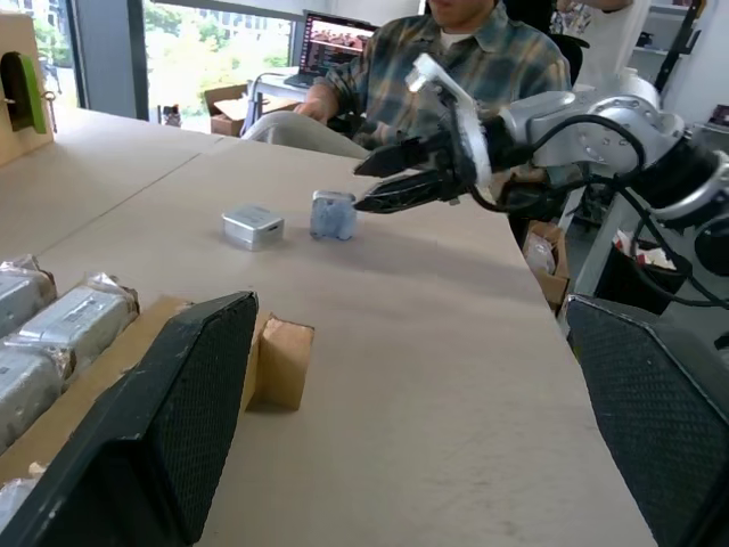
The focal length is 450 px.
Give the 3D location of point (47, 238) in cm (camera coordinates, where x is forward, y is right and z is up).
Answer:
(34.0, -24.0, 3.0)

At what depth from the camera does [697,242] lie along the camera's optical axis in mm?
348

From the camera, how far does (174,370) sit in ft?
0.21

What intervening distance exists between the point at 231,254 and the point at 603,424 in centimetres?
32.0

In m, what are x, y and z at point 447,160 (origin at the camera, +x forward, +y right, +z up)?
(0.371, 0.068, 0.096)

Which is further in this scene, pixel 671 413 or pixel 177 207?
pixel 177 207

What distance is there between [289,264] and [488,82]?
78.3 centimetres

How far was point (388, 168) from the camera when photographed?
409 millimetres

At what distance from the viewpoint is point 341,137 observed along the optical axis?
79.9 cm

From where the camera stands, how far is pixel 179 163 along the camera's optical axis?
525 millimetres

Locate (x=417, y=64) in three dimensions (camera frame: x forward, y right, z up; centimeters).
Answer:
(35.2, 4.2, 16.7)

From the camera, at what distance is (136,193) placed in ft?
1.43

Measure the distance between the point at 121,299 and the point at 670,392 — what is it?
221 millimetres

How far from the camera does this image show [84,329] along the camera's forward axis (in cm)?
19.3

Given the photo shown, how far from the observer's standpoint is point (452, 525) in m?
0.20

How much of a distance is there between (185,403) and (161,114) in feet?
4.58

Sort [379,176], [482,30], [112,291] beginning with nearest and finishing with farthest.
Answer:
1. [112,291]
2. [379,176]
3. [482,30]

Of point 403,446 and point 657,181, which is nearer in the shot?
point 403,446

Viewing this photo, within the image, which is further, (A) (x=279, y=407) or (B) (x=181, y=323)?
(A) (x=279, y=407)

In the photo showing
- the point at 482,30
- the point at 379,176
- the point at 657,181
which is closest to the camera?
the point at 657,181

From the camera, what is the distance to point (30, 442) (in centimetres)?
15.4

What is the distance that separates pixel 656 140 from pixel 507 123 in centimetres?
10.7

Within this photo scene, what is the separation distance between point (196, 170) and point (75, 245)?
20.4 centimetres
